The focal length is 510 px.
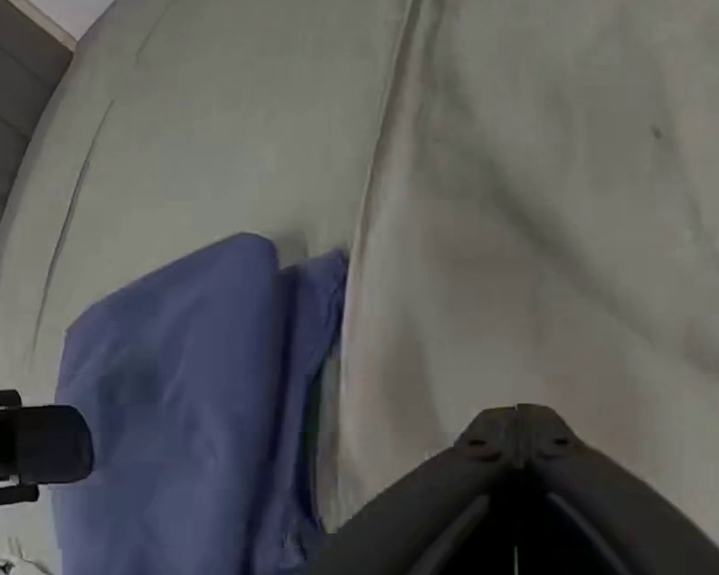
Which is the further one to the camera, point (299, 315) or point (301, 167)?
point (301, 167)

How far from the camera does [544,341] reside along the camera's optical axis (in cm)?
17.1

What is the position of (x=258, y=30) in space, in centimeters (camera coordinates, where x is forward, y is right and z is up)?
(41.0, -9.9, 21.6)

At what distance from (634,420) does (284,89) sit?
0.299 metres

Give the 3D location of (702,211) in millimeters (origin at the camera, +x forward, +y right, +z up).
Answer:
(146, 116, 24)

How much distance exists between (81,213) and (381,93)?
0.412 m

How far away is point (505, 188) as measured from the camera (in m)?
0.201

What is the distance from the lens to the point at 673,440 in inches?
5.26

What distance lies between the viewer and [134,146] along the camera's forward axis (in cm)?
48.9

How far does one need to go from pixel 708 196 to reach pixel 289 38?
1.069 ft

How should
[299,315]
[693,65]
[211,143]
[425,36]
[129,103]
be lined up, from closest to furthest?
1. [693,65]
2. [299,315]
3. [425,36]
4. [211,143]
5. [129,103]

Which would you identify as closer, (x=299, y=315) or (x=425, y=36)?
(x=299, y=315)

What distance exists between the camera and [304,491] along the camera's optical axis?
0.212 metres

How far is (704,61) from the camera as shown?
0.520 ft

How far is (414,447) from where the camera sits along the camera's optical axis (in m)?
0.189

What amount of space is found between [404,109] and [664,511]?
23.0cm

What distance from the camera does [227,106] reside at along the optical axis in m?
0.383

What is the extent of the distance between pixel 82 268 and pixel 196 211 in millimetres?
199

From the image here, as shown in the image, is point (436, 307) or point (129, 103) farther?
point (129, 103)

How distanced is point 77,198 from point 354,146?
0.445m

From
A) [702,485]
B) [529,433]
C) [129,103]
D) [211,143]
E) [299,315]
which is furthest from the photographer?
[129,103]

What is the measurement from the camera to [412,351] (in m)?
0.204

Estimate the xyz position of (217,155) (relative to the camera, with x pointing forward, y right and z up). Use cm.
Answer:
(36.3, -10.6, 9.0)
